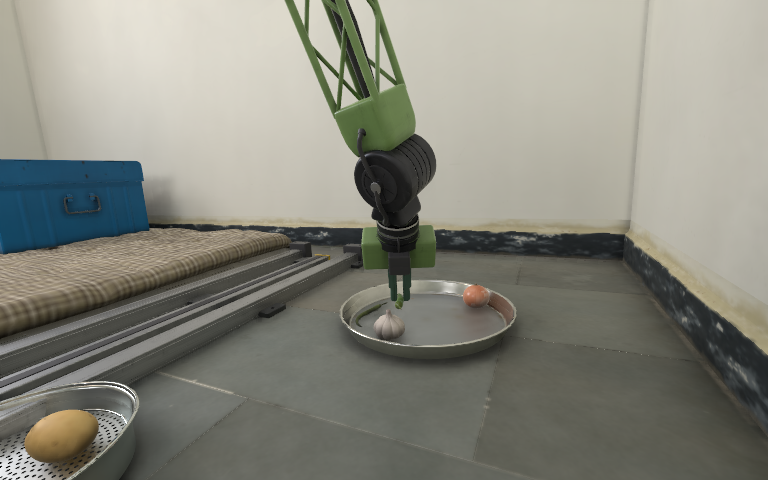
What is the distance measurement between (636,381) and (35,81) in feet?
10.675

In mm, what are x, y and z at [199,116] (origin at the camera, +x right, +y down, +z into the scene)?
(-885, -593, 1701)

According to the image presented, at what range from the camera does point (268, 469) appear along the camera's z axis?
368mm

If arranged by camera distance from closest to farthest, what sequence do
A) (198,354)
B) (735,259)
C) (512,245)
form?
1. (735,259)
2. (198,354)
3. (512,245)

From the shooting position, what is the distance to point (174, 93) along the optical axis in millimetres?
1739

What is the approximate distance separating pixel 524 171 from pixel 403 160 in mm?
865

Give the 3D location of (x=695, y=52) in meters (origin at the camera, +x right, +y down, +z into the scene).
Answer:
(0.567, -0.341, 0.645)

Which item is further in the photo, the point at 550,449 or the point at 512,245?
the point at 512,245

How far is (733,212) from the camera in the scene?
496mm

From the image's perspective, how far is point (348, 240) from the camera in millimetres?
1474

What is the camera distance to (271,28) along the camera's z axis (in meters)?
1.451

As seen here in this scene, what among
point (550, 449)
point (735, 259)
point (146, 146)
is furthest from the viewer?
point (146, 146)

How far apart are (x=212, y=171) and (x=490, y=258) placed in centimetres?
137.3

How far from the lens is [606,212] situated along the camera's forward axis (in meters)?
1.095

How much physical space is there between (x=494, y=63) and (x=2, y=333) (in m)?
1.419

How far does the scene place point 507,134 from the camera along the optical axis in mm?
1167

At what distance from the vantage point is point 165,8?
1.661 meters

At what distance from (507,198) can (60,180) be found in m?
1.729

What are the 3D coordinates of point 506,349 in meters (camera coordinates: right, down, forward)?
(0.204, 0.182, 0.589)

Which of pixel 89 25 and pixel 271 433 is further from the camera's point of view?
pixel 89 25

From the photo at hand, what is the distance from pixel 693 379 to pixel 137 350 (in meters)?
0.817

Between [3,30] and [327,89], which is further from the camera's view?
[3,30]

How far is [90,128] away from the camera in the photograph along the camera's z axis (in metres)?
2.061
